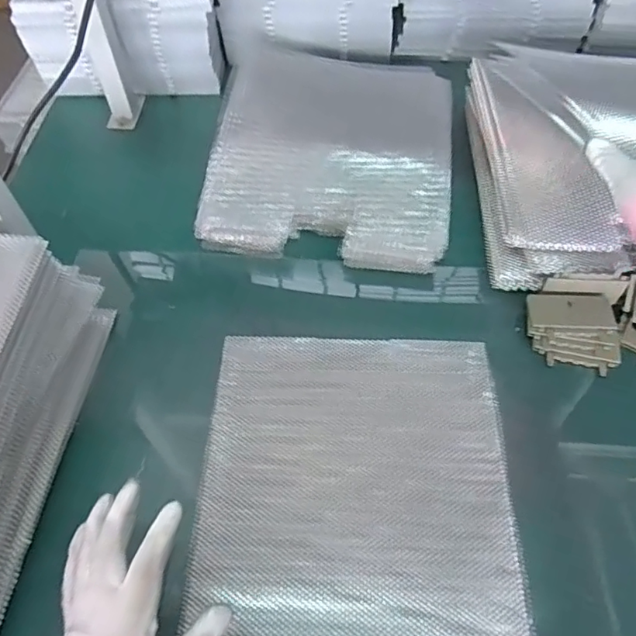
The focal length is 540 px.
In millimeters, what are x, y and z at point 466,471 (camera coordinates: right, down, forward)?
(136, 140, 498)

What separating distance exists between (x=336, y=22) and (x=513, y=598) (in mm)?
752

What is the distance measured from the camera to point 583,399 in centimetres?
73.3

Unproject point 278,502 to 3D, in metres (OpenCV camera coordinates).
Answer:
(-0.035, 0.164, 0.481)

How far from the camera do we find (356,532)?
0.474 m

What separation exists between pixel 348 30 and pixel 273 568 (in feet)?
2.364

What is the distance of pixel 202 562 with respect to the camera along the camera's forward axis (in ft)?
1.487

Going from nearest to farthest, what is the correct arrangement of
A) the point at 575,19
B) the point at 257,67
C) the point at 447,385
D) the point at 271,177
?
the point at 447,385 < the point at 271,177 < the point at 257,67 < the point at 575,19

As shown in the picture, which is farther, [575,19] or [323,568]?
[575,19]

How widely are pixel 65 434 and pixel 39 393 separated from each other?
0.055m

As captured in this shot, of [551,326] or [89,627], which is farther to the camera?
[551,326]

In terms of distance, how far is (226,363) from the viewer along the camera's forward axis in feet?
1.831

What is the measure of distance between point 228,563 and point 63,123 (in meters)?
0.636

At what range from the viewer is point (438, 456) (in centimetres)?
50.9

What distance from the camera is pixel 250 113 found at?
67.1 cm

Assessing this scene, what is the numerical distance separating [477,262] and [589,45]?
441 millimetres

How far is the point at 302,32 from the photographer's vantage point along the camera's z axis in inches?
31.49

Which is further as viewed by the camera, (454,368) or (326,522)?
(454,368)

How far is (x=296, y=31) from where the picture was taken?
80.0 centimetres

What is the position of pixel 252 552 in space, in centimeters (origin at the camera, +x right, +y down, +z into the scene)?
(-5.6, 20.0, 46.3)

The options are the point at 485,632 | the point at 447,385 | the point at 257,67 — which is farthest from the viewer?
the point at 257,67

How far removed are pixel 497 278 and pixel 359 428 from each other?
233 millimetres

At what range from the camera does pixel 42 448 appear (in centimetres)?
47.9
